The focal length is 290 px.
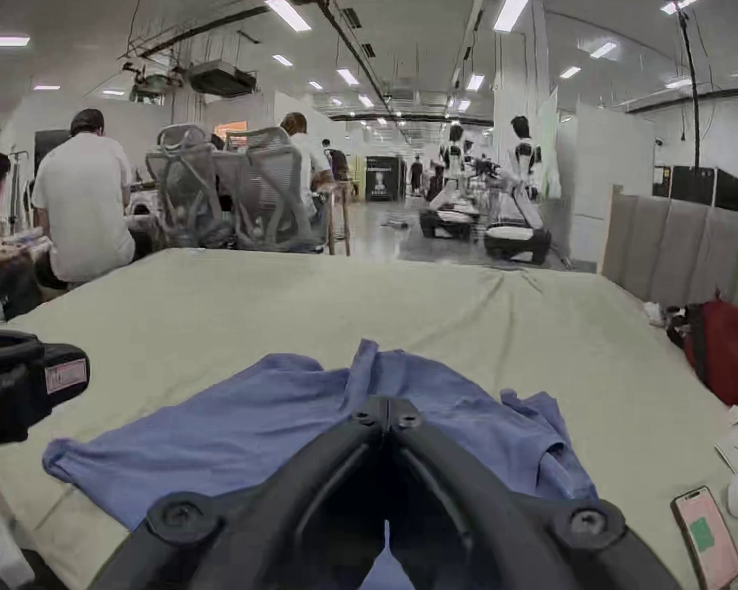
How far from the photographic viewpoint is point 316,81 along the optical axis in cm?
649.4

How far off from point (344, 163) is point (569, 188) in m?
2.426

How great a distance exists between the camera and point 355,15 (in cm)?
458.1

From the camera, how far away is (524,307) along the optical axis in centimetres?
69.6

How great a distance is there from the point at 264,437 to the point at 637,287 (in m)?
1.102

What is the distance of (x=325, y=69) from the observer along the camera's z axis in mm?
6092

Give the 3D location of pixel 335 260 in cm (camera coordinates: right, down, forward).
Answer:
(-12.6, -12.5, 107.3)

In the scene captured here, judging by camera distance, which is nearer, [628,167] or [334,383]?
[334,383]

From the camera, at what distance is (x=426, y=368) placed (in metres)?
0.452

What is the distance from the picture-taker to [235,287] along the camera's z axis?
809 mm

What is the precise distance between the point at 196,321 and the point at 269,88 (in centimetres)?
762.7

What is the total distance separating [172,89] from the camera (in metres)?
4.953

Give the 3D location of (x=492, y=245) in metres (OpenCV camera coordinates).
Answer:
(1.271, -0.501, 2.806)

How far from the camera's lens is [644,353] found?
1.455 feet

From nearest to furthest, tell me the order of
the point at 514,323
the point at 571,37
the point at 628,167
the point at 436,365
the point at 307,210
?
the point at 436,365, the point at 514,323, the point at 307,210, the point at 628,167, the point at 571,37

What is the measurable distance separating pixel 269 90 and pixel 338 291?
23.530 feet

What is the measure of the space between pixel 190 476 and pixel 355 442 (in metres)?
0.315

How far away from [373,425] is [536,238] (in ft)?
9.906

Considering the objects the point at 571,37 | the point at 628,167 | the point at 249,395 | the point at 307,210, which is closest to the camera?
the point at 249,395

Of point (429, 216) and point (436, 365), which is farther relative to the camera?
point (429, 216)

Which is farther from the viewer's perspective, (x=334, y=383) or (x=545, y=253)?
(x=545, y=253)

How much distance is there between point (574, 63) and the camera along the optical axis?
4163 mm

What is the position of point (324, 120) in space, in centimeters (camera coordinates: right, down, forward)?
(-128.6, -465.5, 687.8)
